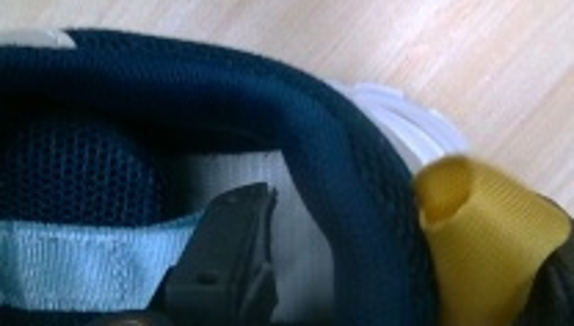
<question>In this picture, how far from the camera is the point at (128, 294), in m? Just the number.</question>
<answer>0.107</answer>
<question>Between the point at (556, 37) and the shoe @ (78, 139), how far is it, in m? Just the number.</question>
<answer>0.142</answer>
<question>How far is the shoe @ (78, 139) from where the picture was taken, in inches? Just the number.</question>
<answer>4.4</answer>
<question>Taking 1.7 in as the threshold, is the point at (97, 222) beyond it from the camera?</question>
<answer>Yes.</answer>
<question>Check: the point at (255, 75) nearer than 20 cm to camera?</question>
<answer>Yes.</answer>
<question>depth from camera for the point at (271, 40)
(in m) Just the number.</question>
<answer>0.181</answer>
